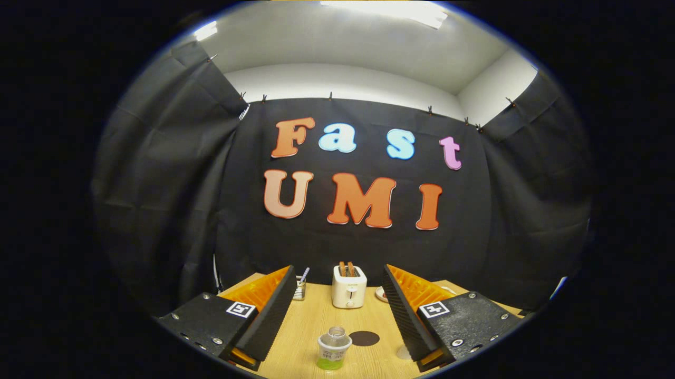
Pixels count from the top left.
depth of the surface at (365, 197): 920 millimeters
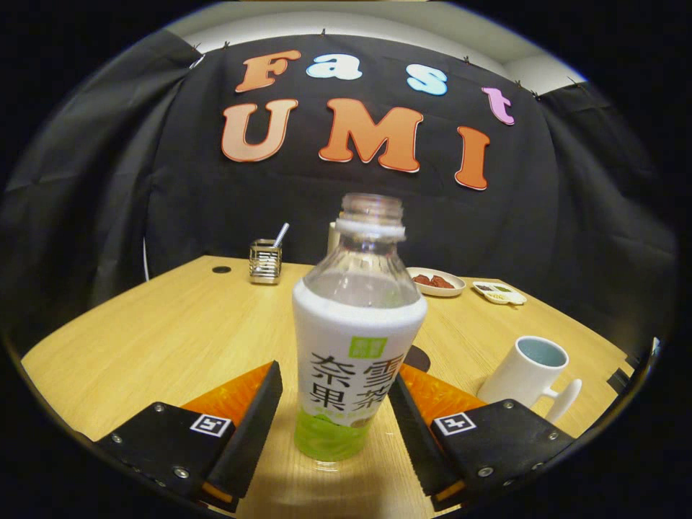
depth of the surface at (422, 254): 837 millimeters
